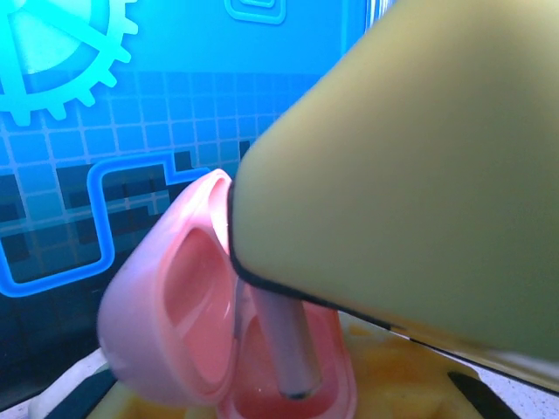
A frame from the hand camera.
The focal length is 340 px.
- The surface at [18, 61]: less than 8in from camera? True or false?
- False
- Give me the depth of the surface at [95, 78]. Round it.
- 16in
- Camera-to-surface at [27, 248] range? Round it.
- 16in
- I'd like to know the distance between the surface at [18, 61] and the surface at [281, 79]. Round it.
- 14in
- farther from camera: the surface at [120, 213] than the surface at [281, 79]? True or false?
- False
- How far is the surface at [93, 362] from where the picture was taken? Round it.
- 17in
